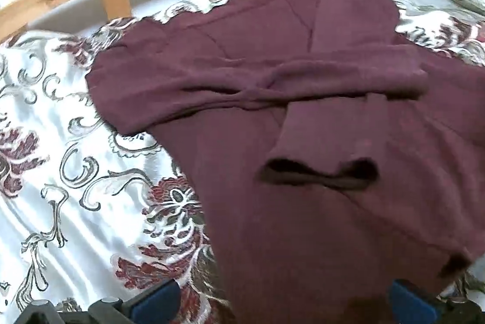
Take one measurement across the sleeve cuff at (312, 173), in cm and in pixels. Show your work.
Physical span ≈ 9.1 cm
Endpoints: (258, 173), (378, 175)
Span in pixels = √((378 − 258)² + (175 − 173)²) = 120 px
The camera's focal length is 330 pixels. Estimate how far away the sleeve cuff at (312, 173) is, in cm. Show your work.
Distance from the camera = focal length × physical span / span in pixels = 330 × 9.1 / 120 = 25.0 cm
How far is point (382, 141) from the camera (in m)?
0.26
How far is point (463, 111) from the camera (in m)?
0.28
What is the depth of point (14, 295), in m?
0.19
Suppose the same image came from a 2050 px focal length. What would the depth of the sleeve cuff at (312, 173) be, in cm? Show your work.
Distance from the camera = focal length × physical span / span in pixels = 2050 × 9.1 / 120 = 155.5 cm
